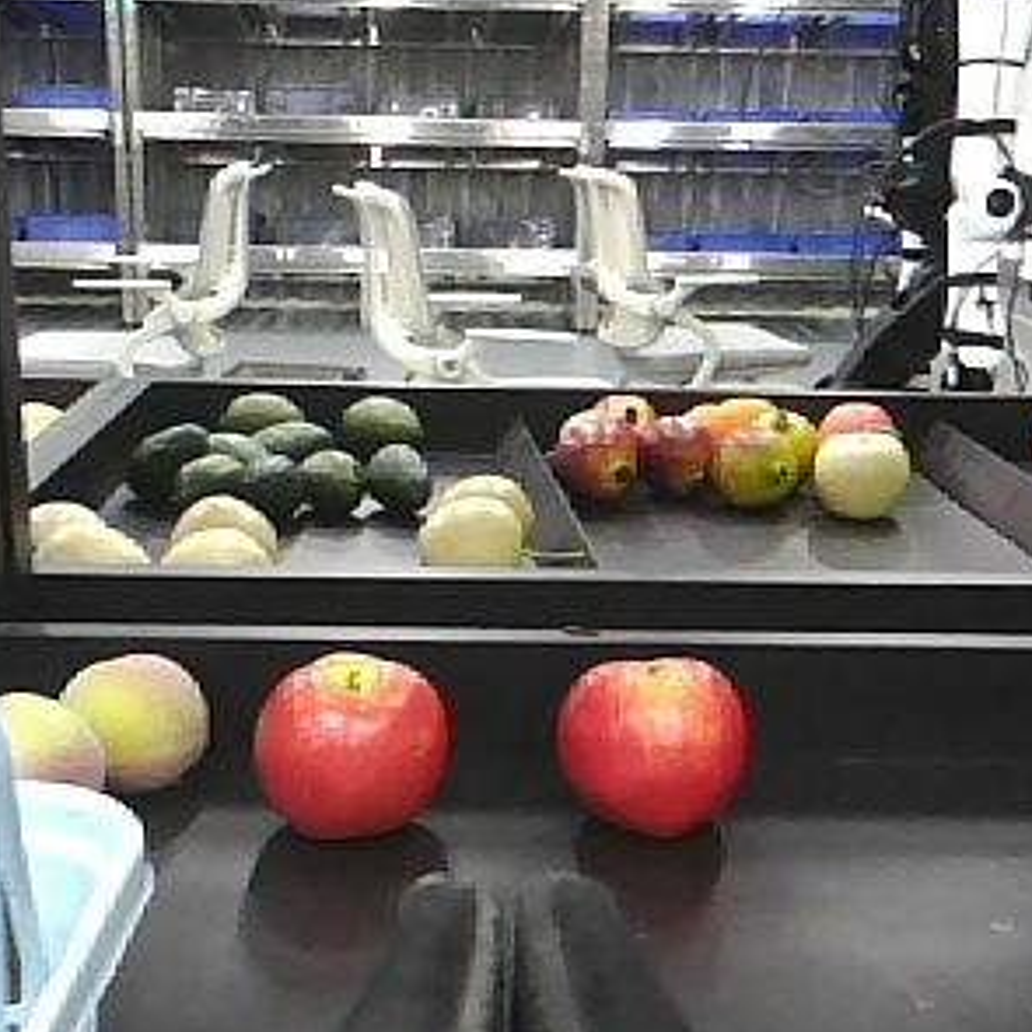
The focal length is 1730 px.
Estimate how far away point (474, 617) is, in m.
1.068
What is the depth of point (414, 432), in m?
1.677
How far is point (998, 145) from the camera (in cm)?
237.3
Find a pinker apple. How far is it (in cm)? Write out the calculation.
Location: (648, 732)
Edges: (557, 748), (746, 748)
Apparent size = 746 - 557 = 189 px
Physical size ≈ 9.5 cm
Distance = focal length * physical size / apparent size = 1730 * 9.5 / 189 = 87.0 cm
